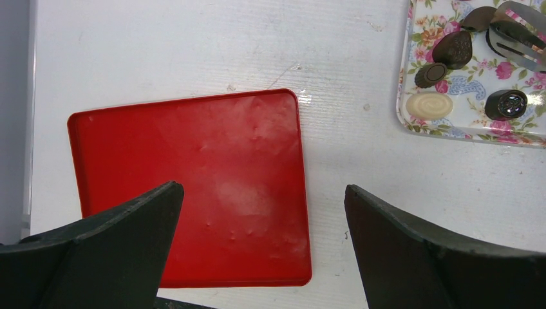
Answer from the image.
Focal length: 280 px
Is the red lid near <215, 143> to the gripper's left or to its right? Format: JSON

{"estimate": "left"}

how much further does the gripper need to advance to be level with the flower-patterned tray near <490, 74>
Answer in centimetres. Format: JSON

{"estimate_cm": 14.0}

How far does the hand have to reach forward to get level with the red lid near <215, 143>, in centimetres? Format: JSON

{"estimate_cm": 11.6}

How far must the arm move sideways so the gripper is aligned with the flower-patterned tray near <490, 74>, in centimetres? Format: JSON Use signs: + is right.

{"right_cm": 20.5}

